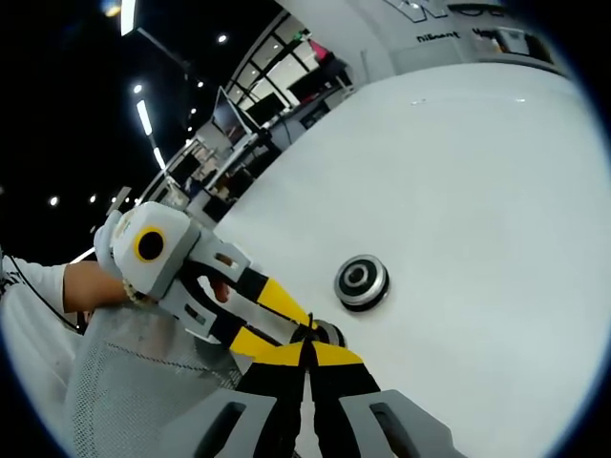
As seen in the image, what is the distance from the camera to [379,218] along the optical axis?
0.196 meters

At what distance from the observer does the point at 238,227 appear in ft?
1.438

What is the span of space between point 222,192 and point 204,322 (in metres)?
3.586

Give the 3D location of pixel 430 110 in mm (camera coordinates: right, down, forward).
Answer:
(240, -261, 278)

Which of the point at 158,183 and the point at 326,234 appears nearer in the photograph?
the point at 326,234

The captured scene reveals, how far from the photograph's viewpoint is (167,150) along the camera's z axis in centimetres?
339.6

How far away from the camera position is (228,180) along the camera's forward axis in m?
2.988

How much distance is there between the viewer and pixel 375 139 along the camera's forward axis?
0.315 m

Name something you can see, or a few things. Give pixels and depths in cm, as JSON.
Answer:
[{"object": "held wheel", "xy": [331, 334], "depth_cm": 13.0}]

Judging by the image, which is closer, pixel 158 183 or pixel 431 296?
pixel 431 296

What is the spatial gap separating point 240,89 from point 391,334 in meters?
4.567

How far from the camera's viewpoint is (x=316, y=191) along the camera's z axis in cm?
31.6

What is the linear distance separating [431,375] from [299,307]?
102 mm

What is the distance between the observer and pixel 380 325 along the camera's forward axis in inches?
5.10

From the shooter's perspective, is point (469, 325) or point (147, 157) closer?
point (469, 325)

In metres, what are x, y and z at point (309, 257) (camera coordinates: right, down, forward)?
(0.002, 0.016, 0.225)

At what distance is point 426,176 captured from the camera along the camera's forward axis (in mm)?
190

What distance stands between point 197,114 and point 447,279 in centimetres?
496.7
